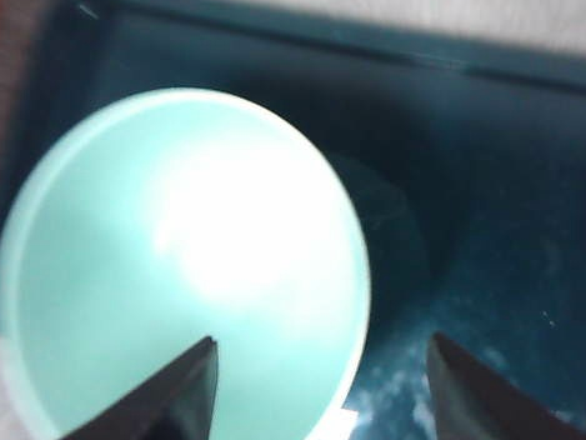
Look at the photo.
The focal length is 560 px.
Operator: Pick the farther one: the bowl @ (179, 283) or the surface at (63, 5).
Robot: The surface at (63, 5)
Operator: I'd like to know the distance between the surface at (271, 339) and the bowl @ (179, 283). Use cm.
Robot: 4.4 cm
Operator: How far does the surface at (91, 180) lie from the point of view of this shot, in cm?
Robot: 19.9 cm
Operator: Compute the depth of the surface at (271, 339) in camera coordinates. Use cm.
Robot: 21.6 cm
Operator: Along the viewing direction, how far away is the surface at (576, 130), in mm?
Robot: 187 mm
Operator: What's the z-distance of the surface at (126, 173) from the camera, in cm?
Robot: 20.4 cm
